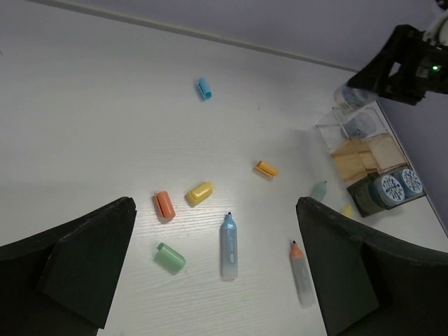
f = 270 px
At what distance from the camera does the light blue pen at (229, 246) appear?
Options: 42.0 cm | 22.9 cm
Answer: 42.0 cm
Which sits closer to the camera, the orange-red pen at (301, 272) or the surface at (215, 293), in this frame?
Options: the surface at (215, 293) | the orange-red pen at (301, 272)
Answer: the surface at (215, 293)
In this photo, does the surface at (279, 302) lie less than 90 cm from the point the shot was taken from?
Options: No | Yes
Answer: Yes
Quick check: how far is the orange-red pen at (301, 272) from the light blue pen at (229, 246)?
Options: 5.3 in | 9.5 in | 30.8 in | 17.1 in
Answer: 5.3 in
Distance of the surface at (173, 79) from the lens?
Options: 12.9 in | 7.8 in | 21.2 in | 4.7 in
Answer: 21.2 in
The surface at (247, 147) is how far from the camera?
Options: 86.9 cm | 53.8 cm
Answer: 53.8 cm
